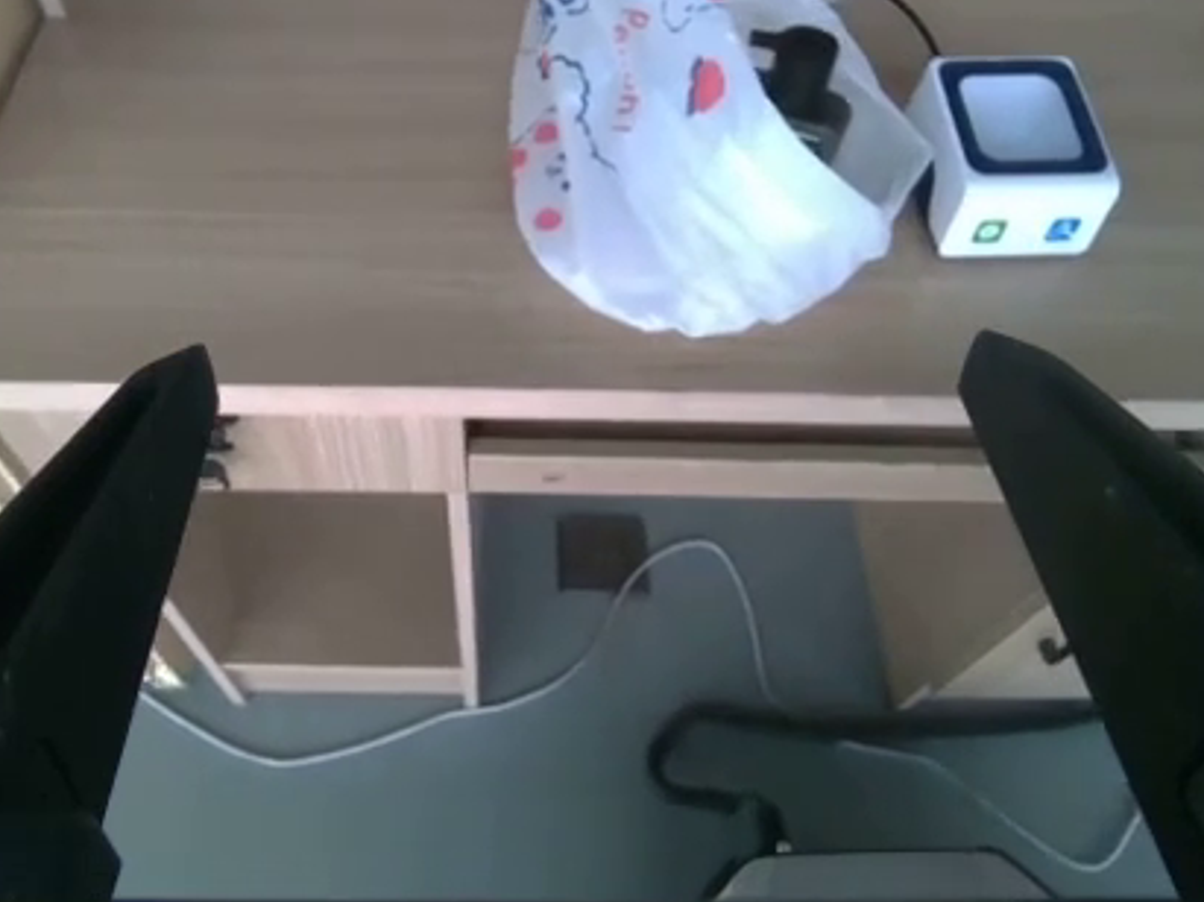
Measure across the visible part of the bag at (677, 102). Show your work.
Physical size ≈ 22.4 cm
Edges: (511, 102), (889, 102)
Apparent size = 889 - 511 = 378 px
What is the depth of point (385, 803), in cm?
107.4
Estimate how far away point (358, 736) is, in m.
1.113
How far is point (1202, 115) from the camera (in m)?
0.671
